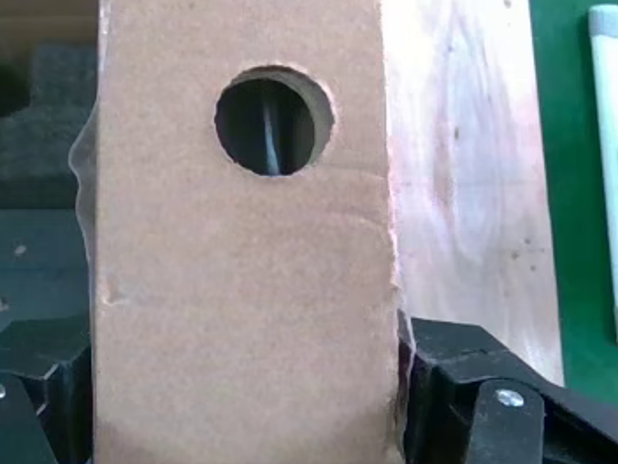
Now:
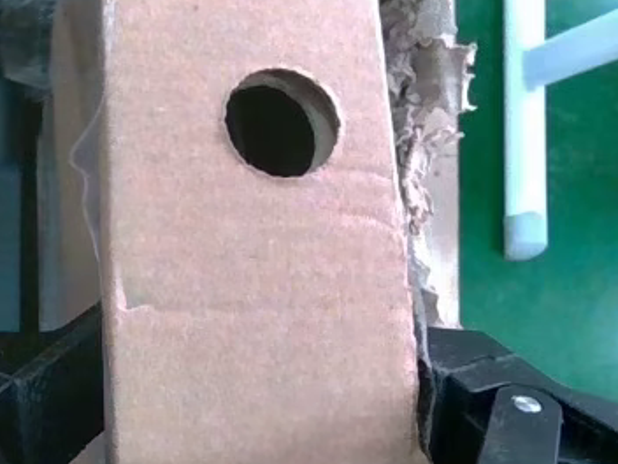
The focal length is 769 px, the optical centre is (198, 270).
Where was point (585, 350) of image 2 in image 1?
out of view
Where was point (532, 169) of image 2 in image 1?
out of view
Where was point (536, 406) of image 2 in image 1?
on the gripper
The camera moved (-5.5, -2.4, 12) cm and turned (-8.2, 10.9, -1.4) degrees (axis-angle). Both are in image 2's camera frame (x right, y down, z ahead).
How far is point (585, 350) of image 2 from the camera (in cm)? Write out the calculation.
Same point in image 1: out of view, so can't triangulate
Depth by eye ≈ 124.5 cm
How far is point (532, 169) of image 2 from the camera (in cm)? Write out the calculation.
Same point in image 1: out of view, so can't triangulate
Depth by eye ≈ 117.8 cm
